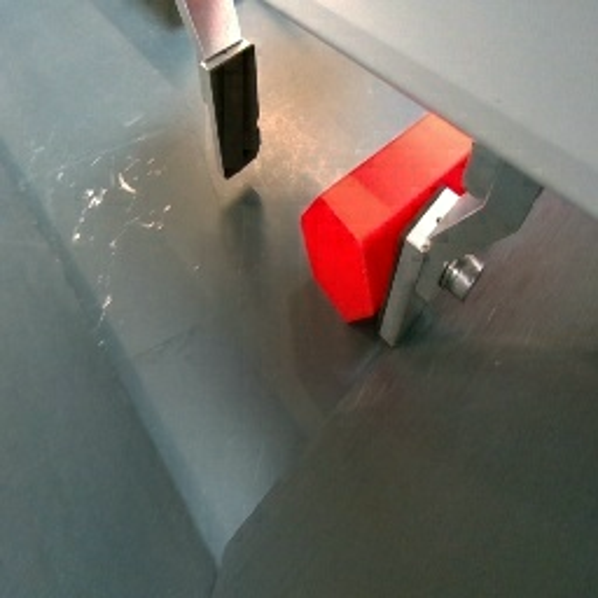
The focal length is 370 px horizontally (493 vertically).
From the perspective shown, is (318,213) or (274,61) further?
(274,61)

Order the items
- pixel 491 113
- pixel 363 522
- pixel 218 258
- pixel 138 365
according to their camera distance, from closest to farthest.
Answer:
pixel 491 113 → pixel 363 522 → pixel 138 365 → pixel 218 258

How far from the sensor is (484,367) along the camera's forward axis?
95 millimetres

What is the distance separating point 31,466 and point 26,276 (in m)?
0.064

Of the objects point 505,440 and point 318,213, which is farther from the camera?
point 318,213

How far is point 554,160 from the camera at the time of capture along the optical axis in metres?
0.058

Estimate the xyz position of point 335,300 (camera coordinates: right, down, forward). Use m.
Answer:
(0.017, 0.000, 0.144)

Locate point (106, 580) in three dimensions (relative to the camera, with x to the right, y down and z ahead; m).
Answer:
(-0.044, 0.050, 0.085)

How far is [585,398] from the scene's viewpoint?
2.80 inches

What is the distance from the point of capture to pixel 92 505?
9.4 cm

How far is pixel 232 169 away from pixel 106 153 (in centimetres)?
6.9

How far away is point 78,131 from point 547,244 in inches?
8.60

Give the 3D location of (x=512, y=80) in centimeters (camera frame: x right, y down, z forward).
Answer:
(3.6, -2.6, 5.8)

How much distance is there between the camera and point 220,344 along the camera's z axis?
141 mm

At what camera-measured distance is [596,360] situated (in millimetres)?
76

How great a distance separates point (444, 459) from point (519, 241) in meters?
0.079

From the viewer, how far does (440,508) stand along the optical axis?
7.3cm

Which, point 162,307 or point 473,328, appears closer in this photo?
point 473,328

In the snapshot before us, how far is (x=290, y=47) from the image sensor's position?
8.95 inches

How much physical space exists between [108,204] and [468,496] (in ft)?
0.556

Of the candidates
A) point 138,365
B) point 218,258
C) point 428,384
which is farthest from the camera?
point 218,258

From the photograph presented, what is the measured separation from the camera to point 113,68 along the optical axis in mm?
217

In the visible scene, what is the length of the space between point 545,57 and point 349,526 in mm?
78
